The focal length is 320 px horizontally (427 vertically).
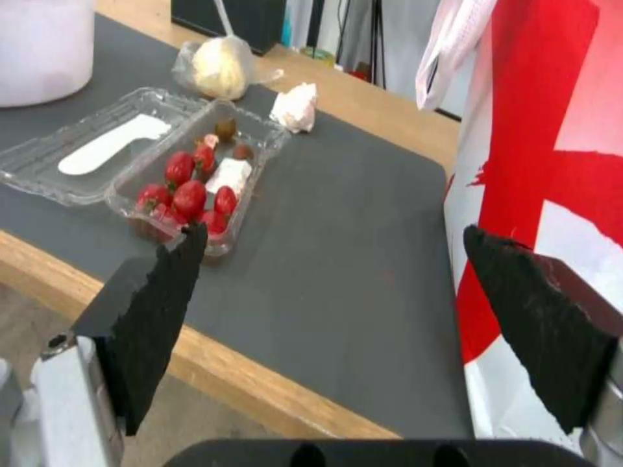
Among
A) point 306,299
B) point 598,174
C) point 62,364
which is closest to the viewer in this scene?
point 62,364

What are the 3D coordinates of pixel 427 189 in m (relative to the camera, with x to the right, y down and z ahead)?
(0.171, -0.050, 0.469)

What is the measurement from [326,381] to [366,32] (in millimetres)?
3051

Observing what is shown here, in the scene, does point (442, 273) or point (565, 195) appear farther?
point (442, 273)

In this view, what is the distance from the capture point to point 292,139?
0.457 metres

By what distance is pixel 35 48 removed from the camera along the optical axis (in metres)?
0.316

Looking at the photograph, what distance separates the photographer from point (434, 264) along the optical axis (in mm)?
354

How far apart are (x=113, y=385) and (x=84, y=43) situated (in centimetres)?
41.9

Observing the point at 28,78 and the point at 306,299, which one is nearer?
the point at 306,299

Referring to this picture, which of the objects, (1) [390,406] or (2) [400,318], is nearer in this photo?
(1) [390,406]

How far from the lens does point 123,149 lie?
0.336 metres

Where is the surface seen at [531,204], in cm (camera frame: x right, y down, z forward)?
(13.2, -1.3, 18.8)

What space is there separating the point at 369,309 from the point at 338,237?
77mm

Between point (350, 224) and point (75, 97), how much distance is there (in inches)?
13.66

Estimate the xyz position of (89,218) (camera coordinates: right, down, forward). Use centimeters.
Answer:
(-19.0, -0.9, 26.7)

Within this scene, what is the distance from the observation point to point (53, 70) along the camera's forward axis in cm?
34.3

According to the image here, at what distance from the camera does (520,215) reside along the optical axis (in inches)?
7.71

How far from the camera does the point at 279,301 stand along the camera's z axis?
265 millimetres

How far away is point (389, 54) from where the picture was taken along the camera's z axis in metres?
2.990

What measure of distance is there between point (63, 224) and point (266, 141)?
9.16 inches

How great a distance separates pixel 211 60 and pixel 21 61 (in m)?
0.206

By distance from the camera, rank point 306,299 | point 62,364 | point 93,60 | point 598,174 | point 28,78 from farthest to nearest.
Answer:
point 93,60 → point 28,78 → point 306,299 → point 598,174 → point 62,364

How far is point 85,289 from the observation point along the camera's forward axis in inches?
8.96
